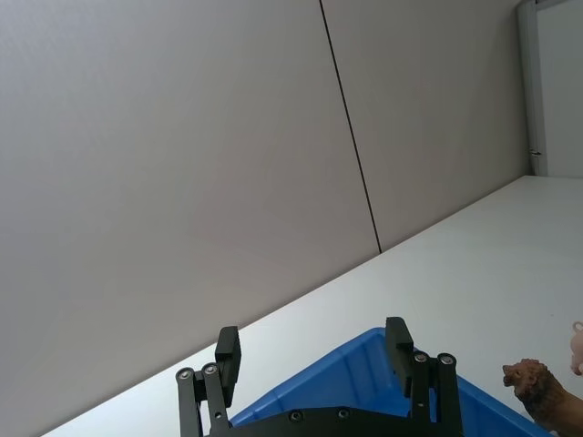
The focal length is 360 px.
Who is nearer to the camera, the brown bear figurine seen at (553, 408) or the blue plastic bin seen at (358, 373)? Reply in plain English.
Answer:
Of the blue plastic bin seen at (358, 373) and the brown bear figurine seen at (553, 408), the one nearer the lens is the brown bear figurine.
